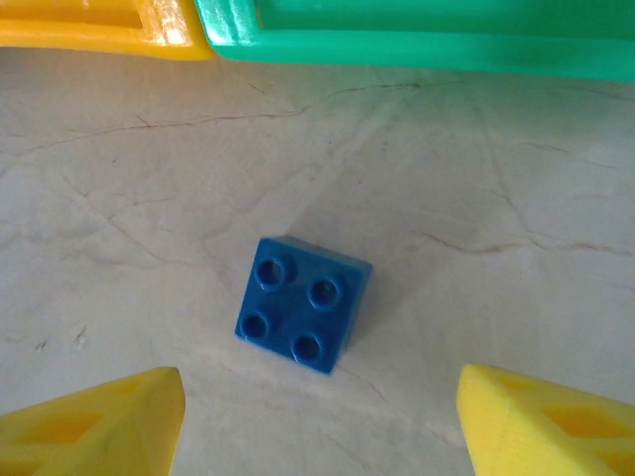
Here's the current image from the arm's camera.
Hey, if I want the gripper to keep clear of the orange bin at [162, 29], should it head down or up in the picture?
Down.
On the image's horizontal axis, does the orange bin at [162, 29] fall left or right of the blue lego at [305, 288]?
Left.
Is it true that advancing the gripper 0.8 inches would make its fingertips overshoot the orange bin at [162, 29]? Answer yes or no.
No.
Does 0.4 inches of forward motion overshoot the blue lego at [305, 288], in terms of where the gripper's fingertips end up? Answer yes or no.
No.
